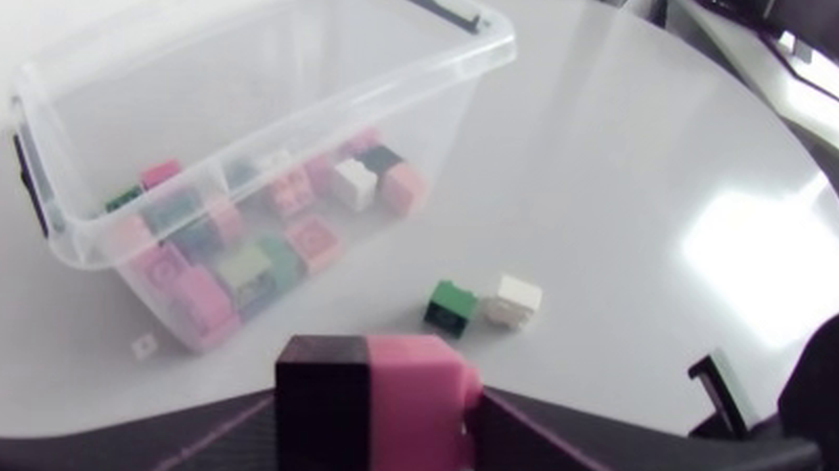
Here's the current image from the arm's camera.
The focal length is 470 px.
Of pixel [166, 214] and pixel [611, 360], pixel [166, 214] is higher.
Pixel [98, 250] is 16.7 centimeters above the table.
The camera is 30.5 centimeters above the table.
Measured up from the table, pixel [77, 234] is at 17.4 centimeters.
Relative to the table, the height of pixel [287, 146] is 16.9 centimeters.
